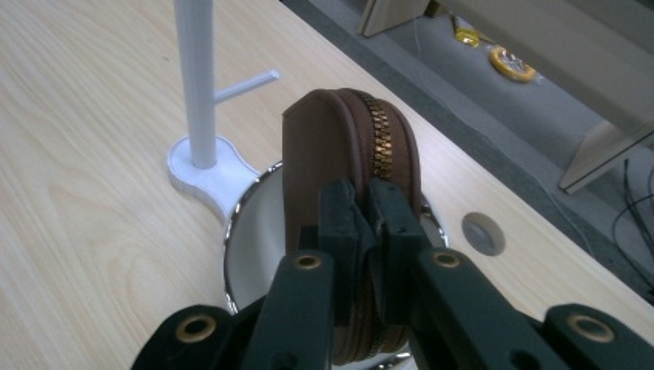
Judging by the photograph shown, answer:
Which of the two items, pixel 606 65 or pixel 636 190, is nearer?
pixel 606 65

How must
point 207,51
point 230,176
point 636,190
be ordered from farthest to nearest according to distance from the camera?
point 636,190 > point 230,176 > point 207,51

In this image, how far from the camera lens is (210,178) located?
276 millimetres

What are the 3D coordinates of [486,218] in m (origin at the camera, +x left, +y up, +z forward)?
(-0.170, -0.035, 0.354)

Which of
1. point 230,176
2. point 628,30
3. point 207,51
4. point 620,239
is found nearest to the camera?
point 207,51

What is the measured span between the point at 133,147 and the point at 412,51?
1.762 metres

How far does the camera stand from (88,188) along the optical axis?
0.846 feet

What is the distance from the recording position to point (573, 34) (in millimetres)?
1199

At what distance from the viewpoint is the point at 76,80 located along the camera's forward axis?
31.2cm

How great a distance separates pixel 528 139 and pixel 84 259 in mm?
1839

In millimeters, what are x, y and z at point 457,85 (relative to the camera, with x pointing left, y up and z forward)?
(-675, 512, 1723)

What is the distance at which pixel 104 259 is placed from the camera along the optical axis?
23.3 centimetres

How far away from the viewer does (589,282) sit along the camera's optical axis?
1.122ft

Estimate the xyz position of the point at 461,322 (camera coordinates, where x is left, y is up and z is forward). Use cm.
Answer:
(-2.2, -2.3, 5.5)

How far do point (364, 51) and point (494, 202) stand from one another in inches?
57.50

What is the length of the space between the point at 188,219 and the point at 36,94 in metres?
0.182

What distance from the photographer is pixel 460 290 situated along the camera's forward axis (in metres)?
0.063

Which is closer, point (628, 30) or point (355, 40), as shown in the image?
point (628, 30)

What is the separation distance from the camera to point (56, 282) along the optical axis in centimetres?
21.8

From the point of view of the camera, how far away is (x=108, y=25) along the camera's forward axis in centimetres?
36.5

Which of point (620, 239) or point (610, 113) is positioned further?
point (620, 239)

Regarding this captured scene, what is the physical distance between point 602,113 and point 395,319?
1.588 m

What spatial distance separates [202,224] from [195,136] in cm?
7.0
